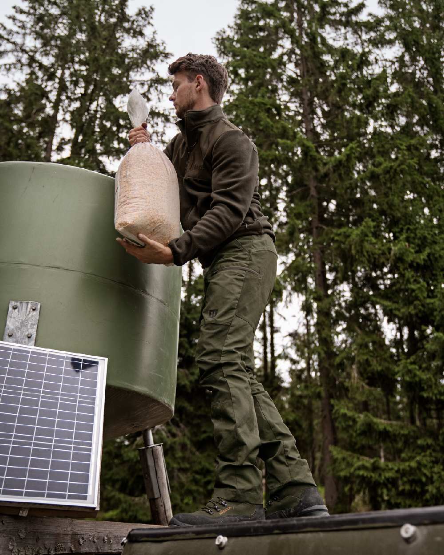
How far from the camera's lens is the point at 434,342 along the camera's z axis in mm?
10688

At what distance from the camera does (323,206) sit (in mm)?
13766

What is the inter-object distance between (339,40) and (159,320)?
541 inches

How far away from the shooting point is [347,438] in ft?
36.6

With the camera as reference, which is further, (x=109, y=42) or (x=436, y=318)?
(x=109, y=42)

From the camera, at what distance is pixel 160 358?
308cm

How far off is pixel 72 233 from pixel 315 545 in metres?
2.03

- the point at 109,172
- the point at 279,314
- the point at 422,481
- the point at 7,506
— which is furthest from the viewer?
the point at 279,314

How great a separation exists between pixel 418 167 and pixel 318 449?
7054 mm

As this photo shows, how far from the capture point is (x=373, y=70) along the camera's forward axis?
14.2m

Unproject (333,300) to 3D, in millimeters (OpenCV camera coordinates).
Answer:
(2286, 479, 12094)

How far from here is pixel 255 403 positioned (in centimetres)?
248

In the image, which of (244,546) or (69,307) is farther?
(69,307)

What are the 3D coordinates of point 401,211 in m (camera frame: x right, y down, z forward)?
(3.82, -1.40, 12.53)

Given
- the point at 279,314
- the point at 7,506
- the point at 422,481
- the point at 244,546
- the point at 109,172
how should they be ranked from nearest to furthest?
the point at 244,546 → the point at 7,506 → the point at 422,481 → the point at 109,172 → the point at 279,314

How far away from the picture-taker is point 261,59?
14.0m

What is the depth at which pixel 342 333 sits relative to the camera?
40.2ft

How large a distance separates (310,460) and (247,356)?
11.6m

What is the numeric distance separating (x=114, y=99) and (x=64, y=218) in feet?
37.0

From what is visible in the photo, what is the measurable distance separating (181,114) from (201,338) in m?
1.16

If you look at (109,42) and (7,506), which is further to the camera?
(109,42)

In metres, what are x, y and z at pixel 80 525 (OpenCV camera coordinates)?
(-0.63, 1.10, 2.62)

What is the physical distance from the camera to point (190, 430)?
41.9 ft
